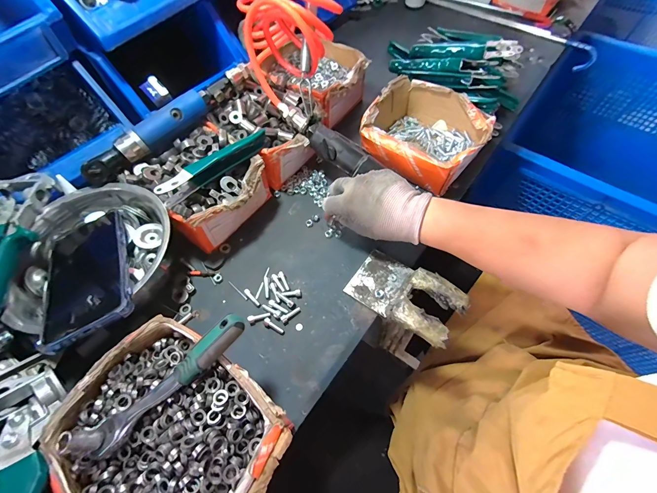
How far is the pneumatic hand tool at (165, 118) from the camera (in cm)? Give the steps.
Edges: (88, 183), (246, 67)
Actual size across the view: about 26.3 cm
Size in pixels = sqrt((246 - 88)^2 + (183 - 67)^2) = 196 px
Focal length: about 300 px
Depth = focal length * actual size / size in pixels = 300 * 26.3 / 196 = 40.3 cm
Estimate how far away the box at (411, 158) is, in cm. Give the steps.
Edges: (376, 97), (470, 163)
Actual size across the view: about 17.9 cm
Size in pixels = sqrt((470 - 376)^2 + (163 - 97)^2) = 115 px
Depth = focal length * actual size / size in pixels = 300 * 17.9 / 115 = 46.7 cm
